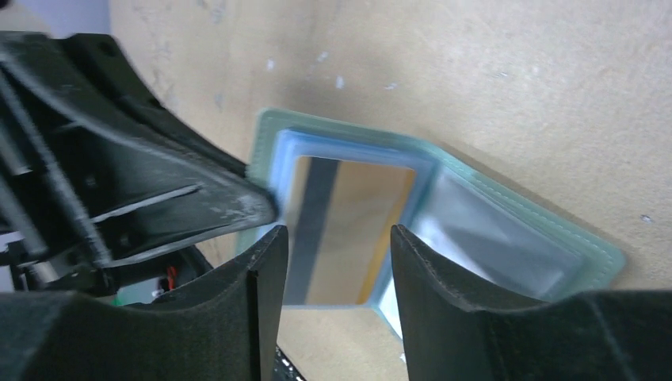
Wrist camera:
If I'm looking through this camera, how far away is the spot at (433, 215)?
That's 168 millimetres.

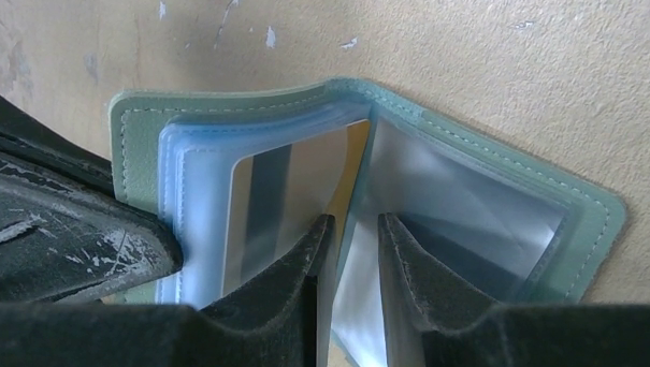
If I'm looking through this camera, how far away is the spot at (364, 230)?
That's 160 millimetres.

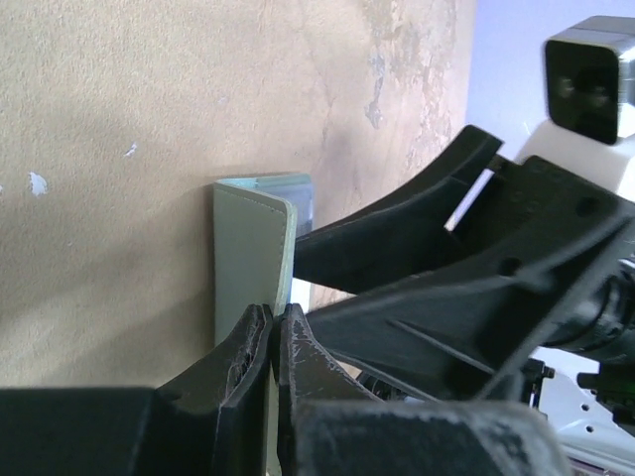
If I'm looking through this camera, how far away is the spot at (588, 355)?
That's 220 millimetres.

